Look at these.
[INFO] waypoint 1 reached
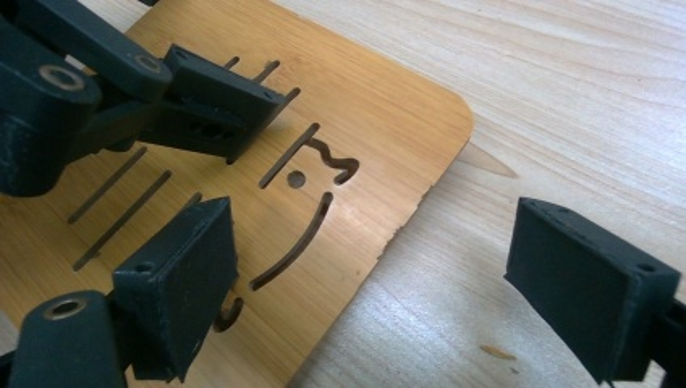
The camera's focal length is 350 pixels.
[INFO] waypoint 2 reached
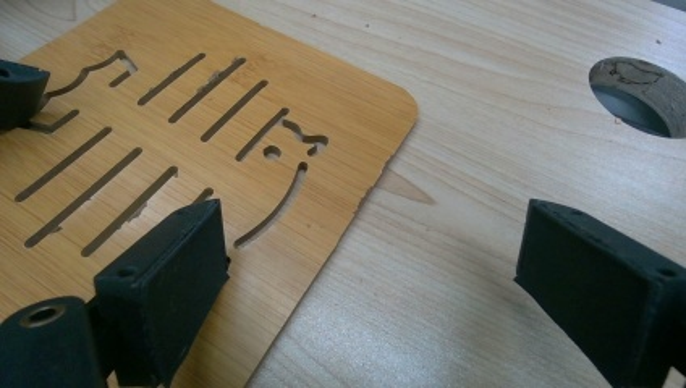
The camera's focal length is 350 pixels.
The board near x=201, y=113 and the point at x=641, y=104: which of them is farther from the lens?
The point at x=641, y=104.
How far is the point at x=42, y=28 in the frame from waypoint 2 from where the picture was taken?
14.9 centimeters.
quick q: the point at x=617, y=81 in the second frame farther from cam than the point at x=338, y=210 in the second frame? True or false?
True.
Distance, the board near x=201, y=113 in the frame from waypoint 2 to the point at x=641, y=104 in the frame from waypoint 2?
19.1 centimeters.
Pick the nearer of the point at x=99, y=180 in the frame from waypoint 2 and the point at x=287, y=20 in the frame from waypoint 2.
The point at x=99, y=180 in the frame from waypoint 2.
